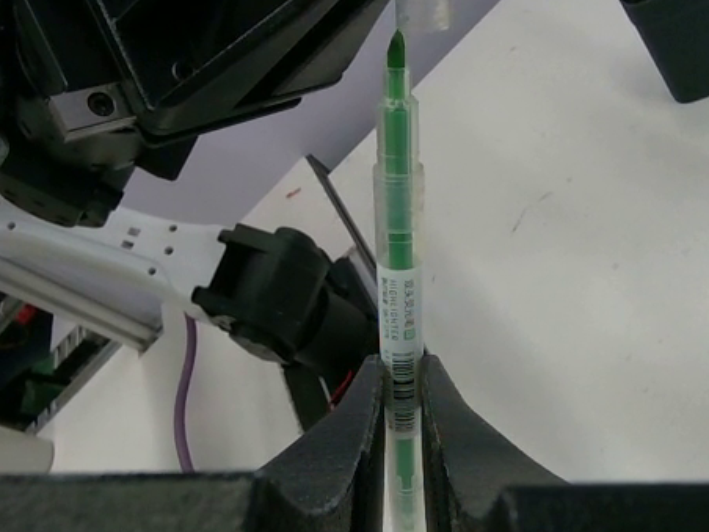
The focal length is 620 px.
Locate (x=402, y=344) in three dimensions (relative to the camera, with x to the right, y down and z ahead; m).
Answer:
(0.011, 0.017, 0.134)

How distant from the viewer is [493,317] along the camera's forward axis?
457 mm

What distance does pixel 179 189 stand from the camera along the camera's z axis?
0.723 metres

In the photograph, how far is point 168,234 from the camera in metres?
0.443

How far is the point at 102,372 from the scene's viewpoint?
0.838 meters

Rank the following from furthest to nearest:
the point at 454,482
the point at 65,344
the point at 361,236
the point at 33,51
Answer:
the point at 65,344
the point at 361,236
the point at 33,51
the point at 454,482

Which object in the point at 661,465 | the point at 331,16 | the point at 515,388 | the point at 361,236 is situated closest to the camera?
the point at 331,16

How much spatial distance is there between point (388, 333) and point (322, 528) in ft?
0.281

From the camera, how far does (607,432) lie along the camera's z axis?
1.169 ft

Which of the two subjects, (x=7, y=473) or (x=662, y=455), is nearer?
(x=662, y=455)

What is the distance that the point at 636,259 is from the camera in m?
0.399

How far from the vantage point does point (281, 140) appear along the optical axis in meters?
0.726

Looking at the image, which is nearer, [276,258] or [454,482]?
[454,482]

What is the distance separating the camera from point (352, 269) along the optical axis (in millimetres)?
583

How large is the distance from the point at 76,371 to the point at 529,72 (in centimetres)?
90.3

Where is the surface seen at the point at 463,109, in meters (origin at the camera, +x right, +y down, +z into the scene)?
(0.108, -0.154, 0.604)

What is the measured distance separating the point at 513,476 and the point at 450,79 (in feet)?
2.001

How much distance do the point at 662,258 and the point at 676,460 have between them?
13.2cm

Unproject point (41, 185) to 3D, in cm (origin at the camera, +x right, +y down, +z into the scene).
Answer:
(-12.5, -3.2, 26.0)

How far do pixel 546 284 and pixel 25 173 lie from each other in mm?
329

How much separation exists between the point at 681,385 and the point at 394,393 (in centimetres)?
27.4

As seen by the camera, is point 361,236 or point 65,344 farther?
point 65,344

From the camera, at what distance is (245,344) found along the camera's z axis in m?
0.449
